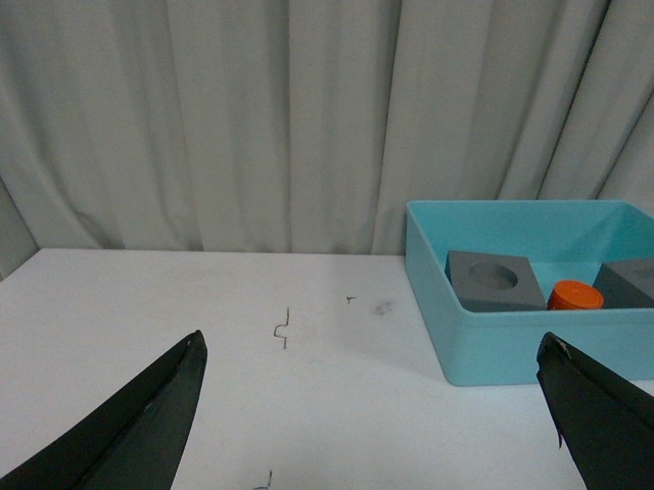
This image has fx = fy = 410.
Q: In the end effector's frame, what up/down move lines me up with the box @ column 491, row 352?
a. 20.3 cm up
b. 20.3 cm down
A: b
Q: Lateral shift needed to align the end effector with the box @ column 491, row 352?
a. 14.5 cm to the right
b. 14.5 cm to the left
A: a
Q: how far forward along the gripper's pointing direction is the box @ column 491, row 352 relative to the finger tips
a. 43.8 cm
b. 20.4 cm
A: b
